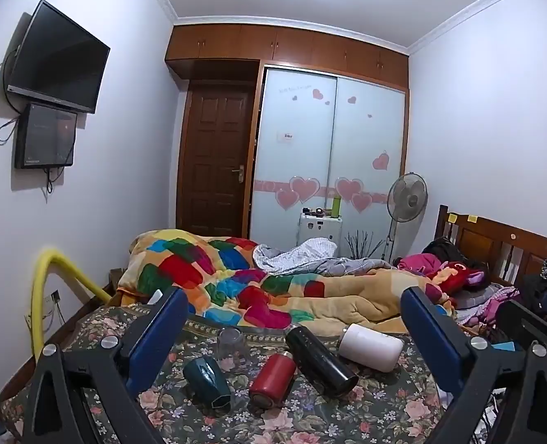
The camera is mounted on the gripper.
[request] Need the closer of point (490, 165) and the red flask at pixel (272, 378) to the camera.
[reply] The red flask at pixel (272, 378).
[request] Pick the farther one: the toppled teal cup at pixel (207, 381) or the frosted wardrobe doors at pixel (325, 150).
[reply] The frosted wardrobe doors.
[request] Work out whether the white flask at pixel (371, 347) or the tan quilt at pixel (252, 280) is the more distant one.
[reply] The tan quilt.
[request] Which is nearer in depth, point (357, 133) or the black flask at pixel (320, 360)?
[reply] The black flask at pixel (320, 360).
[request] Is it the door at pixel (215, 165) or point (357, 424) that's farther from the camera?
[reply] The door at pixel (215, 165).
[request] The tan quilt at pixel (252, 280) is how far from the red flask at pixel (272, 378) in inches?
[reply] 24.5 inches.
